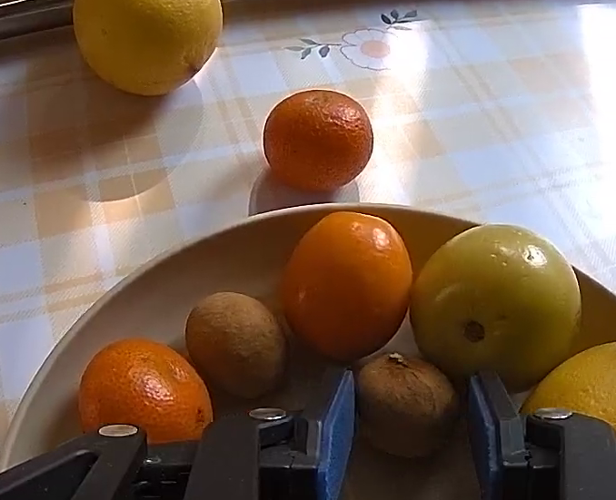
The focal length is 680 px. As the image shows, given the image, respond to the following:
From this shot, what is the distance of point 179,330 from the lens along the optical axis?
186 millimetres

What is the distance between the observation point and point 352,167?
22.7cm

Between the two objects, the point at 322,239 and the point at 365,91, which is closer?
the point at 322,239

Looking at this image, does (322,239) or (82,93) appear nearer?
(322,239)

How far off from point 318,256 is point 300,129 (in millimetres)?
58

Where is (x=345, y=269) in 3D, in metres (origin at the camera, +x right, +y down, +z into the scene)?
(0.010, 0.005, 0.180)

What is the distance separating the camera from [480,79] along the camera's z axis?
288 millimetres

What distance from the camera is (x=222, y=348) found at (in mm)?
175

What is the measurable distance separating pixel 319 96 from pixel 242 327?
0.294ft

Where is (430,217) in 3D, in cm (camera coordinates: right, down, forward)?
(3.6, -1.0, 20.1)

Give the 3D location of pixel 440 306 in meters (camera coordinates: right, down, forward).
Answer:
(0.033, 0.014, 0.171)

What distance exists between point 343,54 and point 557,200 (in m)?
0.112

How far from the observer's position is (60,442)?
15.8cm

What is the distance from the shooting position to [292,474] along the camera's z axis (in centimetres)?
9.9

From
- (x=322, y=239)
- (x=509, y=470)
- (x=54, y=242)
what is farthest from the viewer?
(x=54, y=242)

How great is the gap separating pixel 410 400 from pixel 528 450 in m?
0.055

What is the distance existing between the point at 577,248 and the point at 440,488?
0.363ft

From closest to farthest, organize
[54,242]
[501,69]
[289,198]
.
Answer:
1. [54,242]
2. [289,198]
3. [501,69]

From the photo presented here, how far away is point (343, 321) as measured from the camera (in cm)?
18.1

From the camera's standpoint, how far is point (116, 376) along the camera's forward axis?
0.155 metres

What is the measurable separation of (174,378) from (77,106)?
14.2cm

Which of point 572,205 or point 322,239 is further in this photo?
point 572,205

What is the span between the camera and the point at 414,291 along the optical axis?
18.2 centimetres
